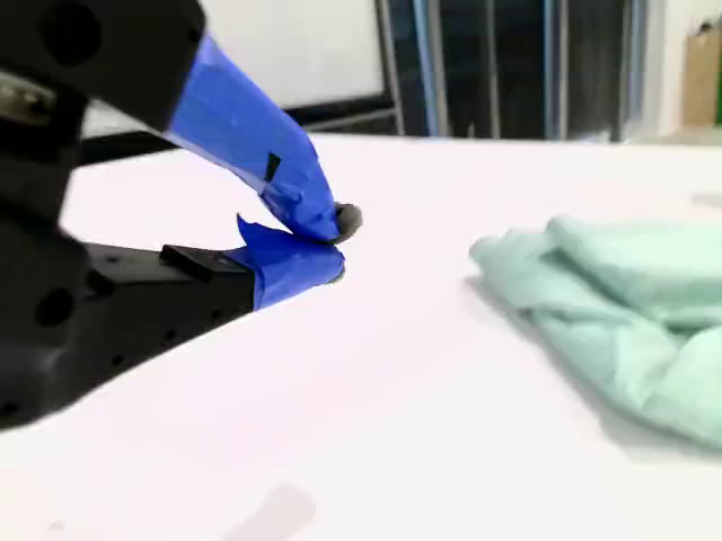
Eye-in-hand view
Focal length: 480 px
Prompt: What's the depth to the spot at pixel (627, 427)? Spell it out.
Response: fourteen centimetres

Prompt: What's the depth to the spot at pixel (677, 448)? Spell it out.
Response: thirteen centimetres

